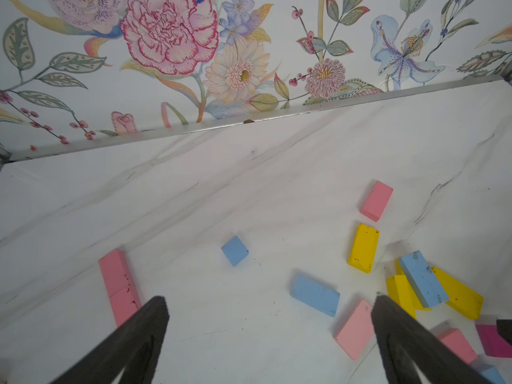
Input: Suppose the image were accidentally flipped horizontally. Would the blue cube @ (428, 288) then show up to the right or left of the blue square block @ (310, 292)?
Output: left
Input: Should someone who says the blue square block @ (310, 292) appears right of the gripper in the wrist camera view be corrected?
Output: no
Input: If one sentence says the outer pink block @ (353, 336) is not left of centre and another says the outer pink block @ (353, 336) is not right of centre, which sentence is wrong, the first or the second?
Output: the second
